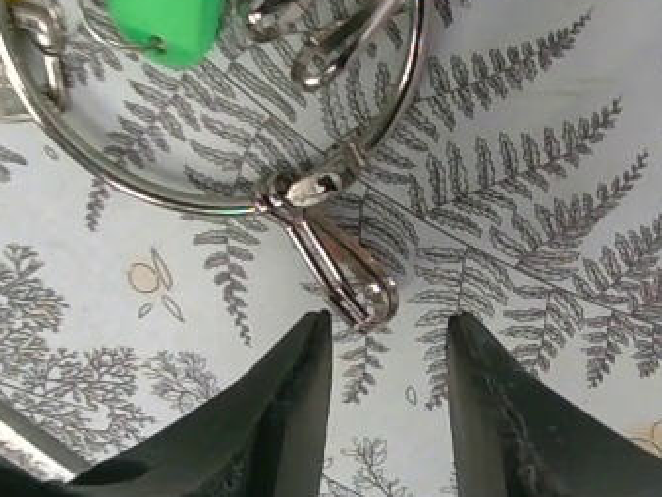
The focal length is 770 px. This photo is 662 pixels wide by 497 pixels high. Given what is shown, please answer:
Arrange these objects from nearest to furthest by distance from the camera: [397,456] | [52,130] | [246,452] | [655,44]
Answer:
[246,452] < [655,44] < [52,130] < [397,456]

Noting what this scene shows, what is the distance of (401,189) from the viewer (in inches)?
6.24

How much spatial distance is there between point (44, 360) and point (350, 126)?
0.097m

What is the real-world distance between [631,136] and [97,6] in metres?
0.106

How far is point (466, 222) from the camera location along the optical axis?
0.524 feet

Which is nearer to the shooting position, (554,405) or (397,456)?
(554,405)

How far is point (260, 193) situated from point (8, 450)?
0.344 ft

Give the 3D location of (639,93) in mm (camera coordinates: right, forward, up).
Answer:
(59, 142, 30)

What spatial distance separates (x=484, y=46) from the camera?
0.142m

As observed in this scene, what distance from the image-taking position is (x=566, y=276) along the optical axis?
0.162 m

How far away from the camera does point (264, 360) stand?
0.116 metres

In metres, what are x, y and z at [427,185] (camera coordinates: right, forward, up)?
(0.020, 0.157, 0.013)

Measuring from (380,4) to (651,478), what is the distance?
0.099 meters

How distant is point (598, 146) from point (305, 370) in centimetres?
7.7

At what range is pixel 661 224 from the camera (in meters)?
0.154

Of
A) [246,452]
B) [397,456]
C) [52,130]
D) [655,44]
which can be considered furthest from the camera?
[397,456]

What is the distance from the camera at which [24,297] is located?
0.604ft

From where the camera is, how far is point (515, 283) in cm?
16.5

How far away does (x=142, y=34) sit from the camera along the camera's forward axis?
14.6 centimetres

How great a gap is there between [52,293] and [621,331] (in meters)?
0.130

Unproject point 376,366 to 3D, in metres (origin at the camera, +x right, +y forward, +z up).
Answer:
(0.011, 0.180, -0.027)

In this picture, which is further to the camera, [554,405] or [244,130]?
[244,130]

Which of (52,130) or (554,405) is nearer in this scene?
(554,405)
